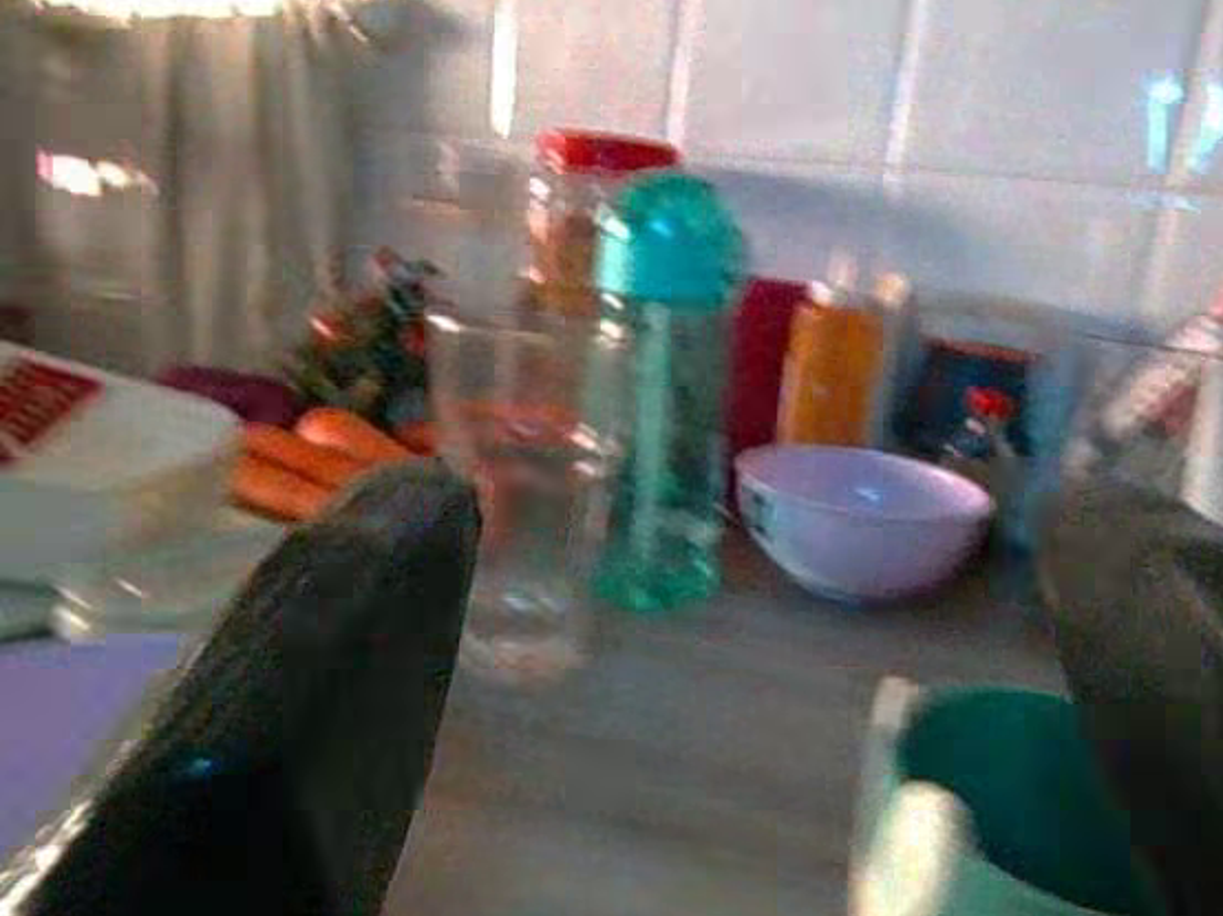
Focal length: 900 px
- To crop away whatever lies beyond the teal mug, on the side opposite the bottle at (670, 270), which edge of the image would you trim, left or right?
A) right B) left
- A
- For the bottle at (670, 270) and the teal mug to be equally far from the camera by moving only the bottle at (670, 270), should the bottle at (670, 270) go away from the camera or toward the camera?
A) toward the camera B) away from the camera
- A
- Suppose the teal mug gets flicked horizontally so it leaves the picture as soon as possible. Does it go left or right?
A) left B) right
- B
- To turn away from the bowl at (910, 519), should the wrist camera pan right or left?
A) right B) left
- B
